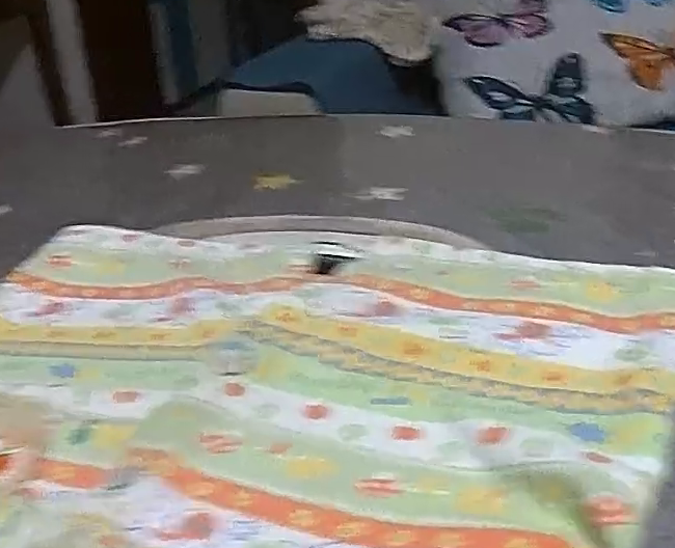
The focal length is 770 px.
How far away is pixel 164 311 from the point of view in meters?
0.348

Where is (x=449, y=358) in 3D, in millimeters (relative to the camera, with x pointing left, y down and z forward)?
(-41, 31, 283)

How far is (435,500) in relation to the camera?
22.0 centimetres

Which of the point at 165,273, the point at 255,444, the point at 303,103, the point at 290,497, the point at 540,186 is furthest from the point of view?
the point at 303,103

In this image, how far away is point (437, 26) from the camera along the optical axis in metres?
1.521

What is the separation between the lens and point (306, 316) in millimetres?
321

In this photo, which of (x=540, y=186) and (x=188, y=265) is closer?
(x=188, y=265)

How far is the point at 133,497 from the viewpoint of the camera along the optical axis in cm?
23.6

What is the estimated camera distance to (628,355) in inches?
10.26

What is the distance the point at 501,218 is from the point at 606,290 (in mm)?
97

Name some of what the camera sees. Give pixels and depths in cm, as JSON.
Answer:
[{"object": "garment", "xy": [331, 407], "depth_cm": 26.9}]

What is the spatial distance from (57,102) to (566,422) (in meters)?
2.609

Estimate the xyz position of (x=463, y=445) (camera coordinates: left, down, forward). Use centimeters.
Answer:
(-4.0, 5.5, 23.9)

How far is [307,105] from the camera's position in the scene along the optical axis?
127.5 centimetres

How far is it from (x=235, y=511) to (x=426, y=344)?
4.02 inches

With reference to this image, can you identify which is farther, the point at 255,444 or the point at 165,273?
the point at 165,273

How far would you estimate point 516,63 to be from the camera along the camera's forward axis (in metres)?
1.399

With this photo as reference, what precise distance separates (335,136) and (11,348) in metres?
0.278
